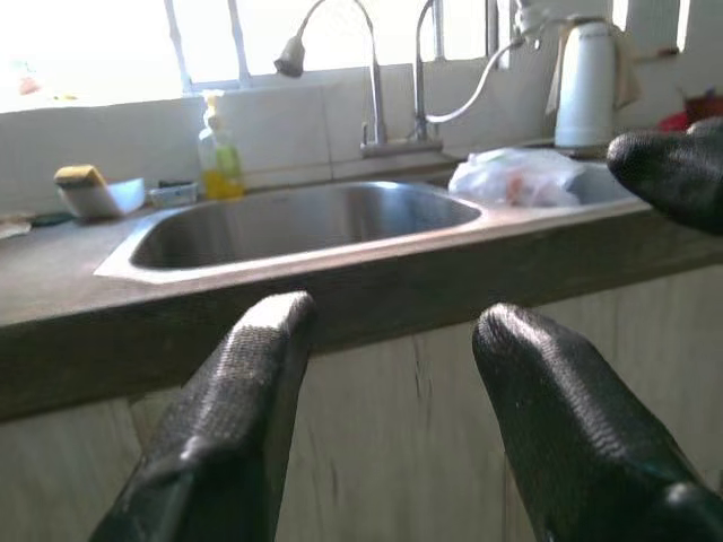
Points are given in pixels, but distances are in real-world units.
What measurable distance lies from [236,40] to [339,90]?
0.752 feet

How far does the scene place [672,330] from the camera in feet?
1.965

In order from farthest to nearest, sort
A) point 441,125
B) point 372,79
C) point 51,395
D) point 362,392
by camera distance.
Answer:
point 441,125, point 372,79, point 362,392, point 51,395

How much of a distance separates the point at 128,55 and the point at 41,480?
0.819 metres

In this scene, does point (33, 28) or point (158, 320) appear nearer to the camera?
point (158, 320)

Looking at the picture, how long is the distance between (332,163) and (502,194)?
420 millimetres

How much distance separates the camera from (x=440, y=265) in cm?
44.4

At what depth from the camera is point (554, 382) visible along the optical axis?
7.0 cm

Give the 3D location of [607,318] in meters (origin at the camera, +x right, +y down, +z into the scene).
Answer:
(0.296, 0.059, 0.555)

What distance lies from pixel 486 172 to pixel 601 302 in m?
0.245

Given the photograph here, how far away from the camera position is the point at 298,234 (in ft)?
3.050

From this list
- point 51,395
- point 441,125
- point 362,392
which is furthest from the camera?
point 441,125

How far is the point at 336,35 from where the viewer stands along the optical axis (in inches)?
38.96

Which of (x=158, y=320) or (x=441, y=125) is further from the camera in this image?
(x=441, y=125)

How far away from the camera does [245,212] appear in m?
0.887

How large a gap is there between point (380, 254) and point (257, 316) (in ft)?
1.160

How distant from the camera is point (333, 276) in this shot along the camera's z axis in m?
0.419

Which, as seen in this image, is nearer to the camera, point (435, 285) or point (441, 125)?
point (435, 285)

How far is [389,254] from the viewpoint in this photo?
1.421 ft

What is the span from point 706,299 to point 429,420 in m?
0.399

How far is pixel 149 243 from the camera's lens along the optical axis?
63.1 centimetres

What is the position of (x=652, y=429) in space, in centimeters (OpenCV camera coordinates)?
(3.8, 2.1, 6.0)

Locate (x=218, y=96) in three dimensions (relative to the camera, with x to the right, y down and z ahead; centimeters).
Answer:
(-27.9, -33.3, 87.6)
